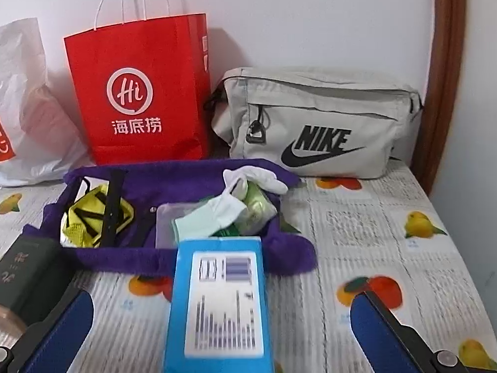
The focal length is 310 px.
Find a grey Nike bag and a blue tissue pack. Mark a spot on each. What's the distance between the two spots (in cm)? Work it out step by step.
Grey Nike bag: at (310, 120), depth: about 46.1 cm
Blue tissue pack: at (217, 350), depth: about 22.4 cm
Difference in the image plane: about 28.9 cm
Depth difference = 46.1 - 22.4 = 23.7 cm
Distance = sqrt(difference in the image plane^2 + depth difference^2) = sqrt(28.9^2 + 23.7^2) = 37.4 cm
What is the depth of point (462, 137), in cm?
47.6
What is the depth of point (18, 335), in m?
0.265
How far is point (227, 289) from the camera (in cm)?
27.2
